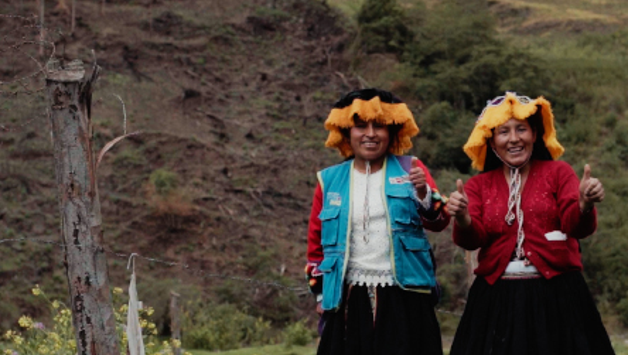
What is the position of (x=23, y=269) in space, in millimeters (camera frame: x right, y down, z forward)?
(-8137, 2579, 30138)

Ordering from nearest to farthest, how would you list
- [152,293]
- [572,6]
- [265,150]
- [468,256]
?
[468,256] → [152,293] → [265,150] → [572,6]

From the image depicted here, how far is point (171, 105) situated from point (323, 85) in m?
6.86

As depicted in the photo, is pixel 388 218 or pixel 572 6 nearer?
pixel 388 218

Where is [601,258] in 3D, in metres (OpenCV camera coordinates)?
(8.85, 2.47, 32.54)

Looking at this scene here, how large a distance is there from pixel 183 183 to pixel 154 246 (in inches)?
117

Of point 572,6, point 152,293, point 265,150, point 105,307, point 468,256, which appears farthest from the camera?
point 572,6

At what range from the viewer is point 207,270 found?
3251cm

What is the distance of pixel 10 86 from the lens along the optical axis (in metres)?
6.32

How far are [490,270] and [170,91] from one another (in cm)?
3554

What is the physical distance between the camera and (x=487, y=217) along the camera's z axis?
603 cm

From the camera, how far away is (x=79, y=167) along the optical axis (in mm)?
5554

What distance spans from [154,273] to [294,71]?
15.0m

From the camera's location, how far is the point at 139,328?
237 inches

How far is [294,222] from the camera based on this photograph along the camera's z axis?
35.6 m

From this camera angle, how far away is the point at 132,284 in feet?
19.2

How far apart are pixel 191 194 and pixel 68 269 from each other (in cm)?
2942

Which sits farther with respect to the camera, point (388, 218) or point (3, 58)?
point (3, 58)

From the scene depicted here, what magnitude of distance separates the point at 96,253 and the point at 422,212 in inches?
72.4

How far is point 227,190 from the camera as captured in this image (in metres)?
36.0

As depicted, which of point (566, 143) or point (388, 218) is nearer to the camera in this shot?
point (388, 218)

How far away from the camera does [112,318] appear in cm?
554

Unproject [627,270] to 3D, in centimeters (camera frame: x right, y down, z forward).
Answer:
(961, 286, 3244)
